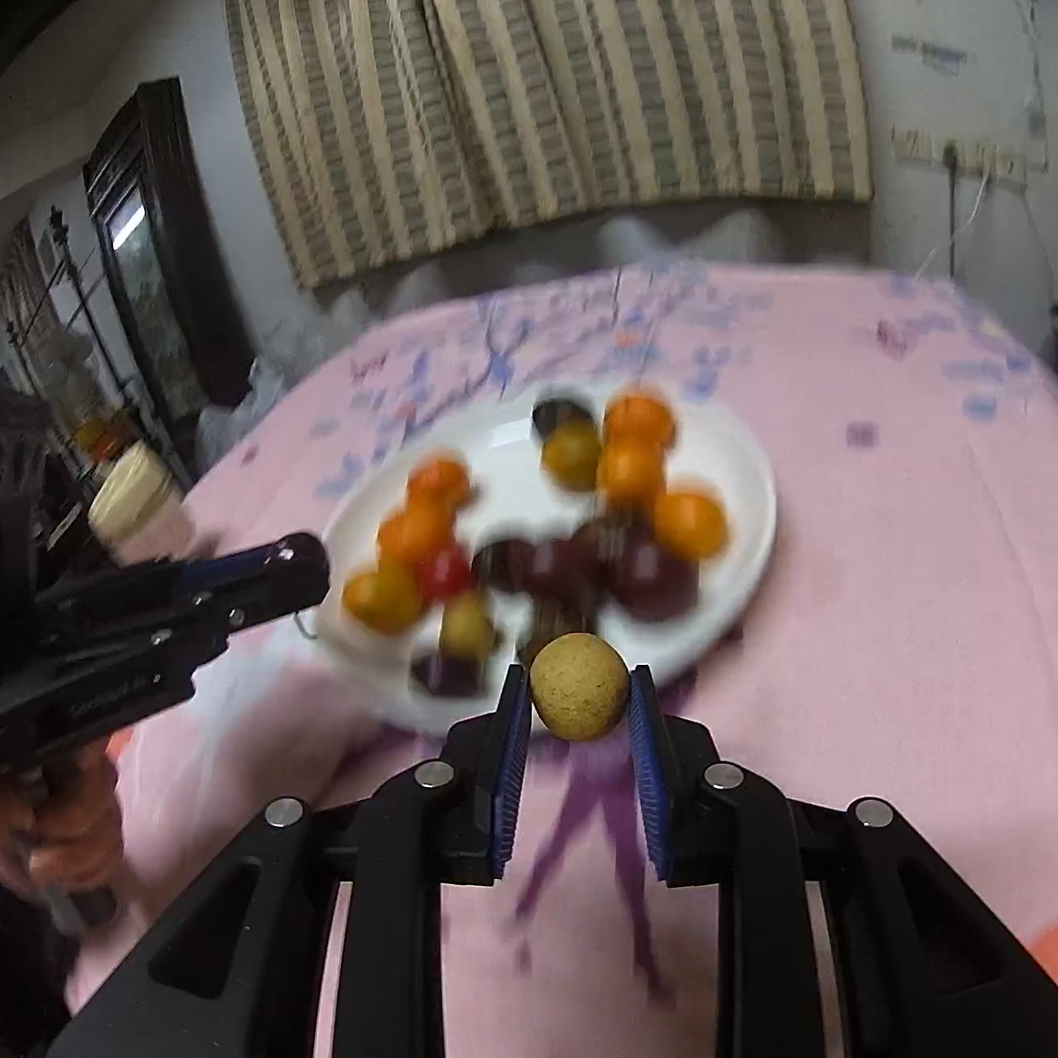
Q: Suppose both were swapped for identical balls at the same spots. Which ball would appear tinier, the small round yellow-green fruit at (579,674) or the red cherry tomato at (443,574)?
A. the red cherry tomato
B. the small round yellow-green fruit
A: A
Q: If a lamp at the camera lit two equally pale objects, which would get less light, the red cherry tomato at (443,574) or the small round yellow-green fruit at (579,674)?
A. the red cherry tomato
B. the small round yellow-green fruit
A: A
